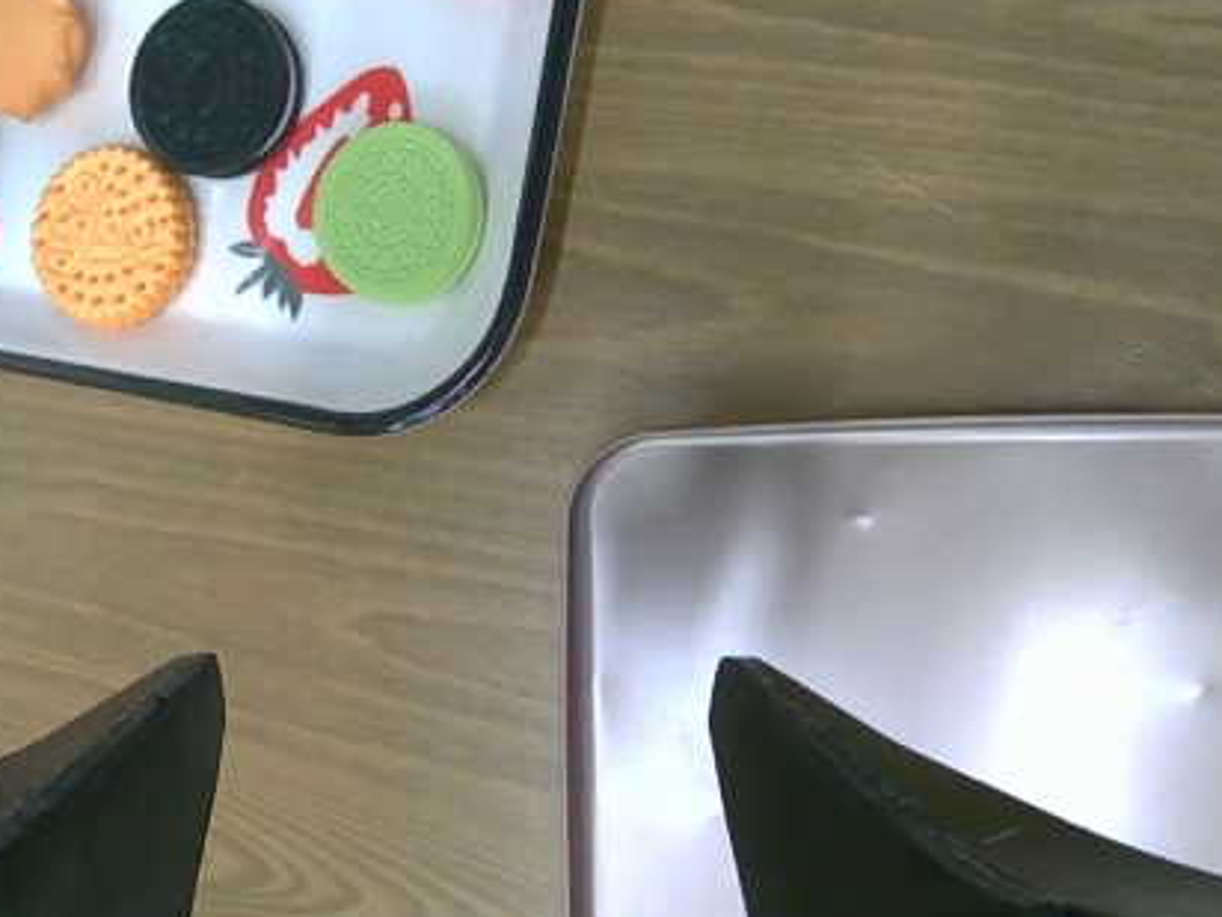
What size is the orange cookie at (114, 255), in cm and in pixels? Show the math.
Real span ~ 4.9 cm
Edge pixels: (114, 146), (114, 327)
Span in pixels = 327 - 146 = 181 px
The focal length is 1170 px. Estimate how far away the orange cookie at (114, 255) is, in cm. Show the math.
Distance = focal length * real span / span in pixels = 1170 * 4.9 / 181 = 31.7 cm
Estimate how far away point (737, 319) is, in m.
0.278
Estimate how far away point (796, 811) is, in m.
0.120
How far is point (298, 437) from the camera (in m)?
0.316
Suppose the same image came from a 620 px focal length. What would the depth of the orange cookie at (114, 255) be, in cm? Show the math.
Distance = focal length * real span / span in pixels = 620 * 4.9 / 181 = 16.8 cm
